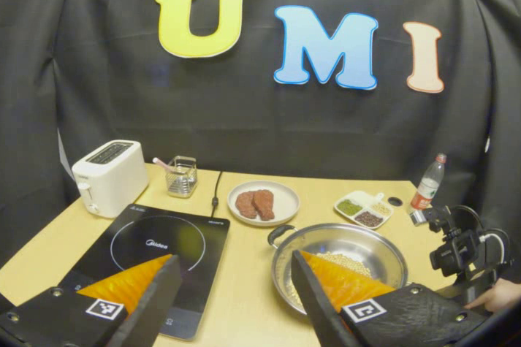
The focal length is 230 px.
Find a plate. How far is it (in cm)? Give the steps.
Pixel: (286, 196)
Endpoints: (227, 203), (299, 203)
Size in pixels = 299 - 227 = 72 px
Actual size ≈ 21.8 cm
Depth = focal length × actual size / size in pixels = 230 × 21.8 / 72 = 69.6 cm
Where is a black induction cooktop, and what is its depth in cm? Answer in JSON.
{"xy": [149, 231], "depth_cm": 49.3}
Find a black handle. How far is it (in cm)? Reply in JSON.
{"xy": [279, 231], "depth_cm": 47.5}
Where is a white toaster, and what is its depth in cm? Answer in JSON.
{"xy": [110, 173], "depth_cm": 54.6}
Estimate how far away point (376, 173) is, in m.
0.842
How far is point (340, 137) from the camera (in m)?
0.811
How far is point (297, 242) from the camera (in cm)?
46.4
